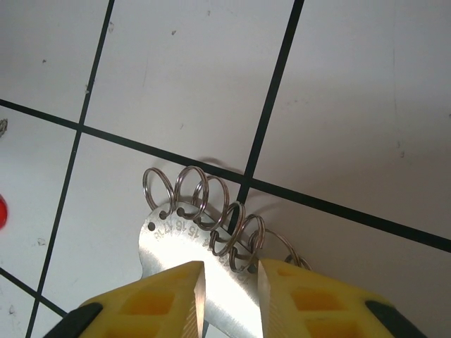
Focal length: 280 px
What is the Euclidean distance from the gripper fingertips to the flat metal plate located at x=176, y=239?
[A] 6 cm
[B] 4 cm
[B] 4 cm
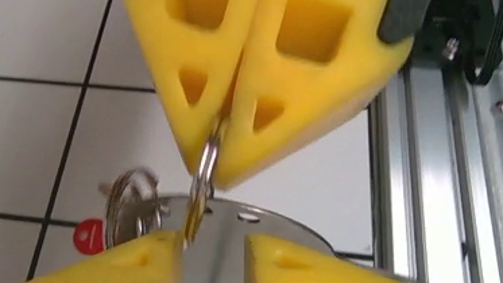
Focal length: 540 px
What is the Euclidean distance from the gripper fingertips to the aluminium rail?
[A] 15 cm
[B] 28 cm
[C] 8 cm
[B] 28 cm
